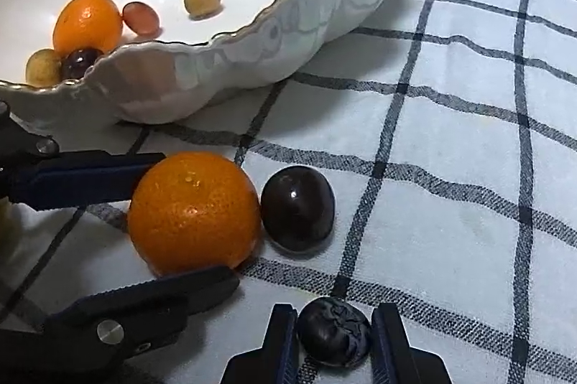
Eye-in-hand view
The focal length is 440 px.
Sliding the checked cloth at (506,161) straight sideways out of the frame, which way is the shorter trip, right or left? Right.
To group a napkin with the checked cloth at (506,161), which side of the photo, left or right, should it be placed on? Right.
